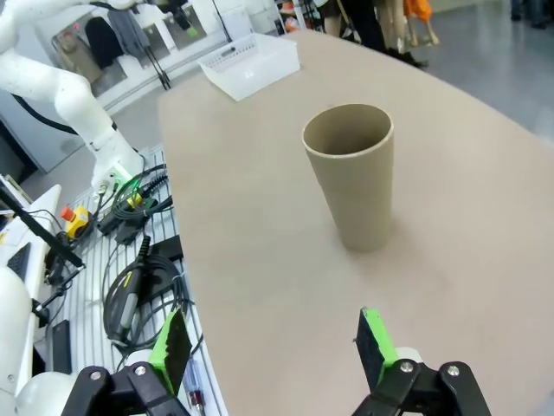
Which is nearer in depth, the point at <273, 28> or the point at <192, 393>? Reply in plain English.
Between the point at <273, 28> and the point at <192, 393>, the one more in the foreground is the point at <192, 393>.
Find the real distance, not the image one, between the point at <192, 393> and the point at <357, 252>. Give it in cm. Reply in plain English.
The point at <357, 252> lies at a distance from the point at <192, 393> of about 34.7 centimeters.
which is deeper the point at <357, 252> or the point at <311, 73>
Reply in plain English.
Of the point at <357, 252> and the point at <311, 73>, the one farther from the camera is the point at <311, 73>.
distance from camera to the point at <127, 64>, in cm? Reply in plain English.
The camera depth at the point at <127, 64> is 332.8 centimeters.
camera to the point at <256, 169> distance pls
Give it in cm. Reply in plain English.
The z-distance from the camera to the point at <256, 169> is 53.6 centimeters.
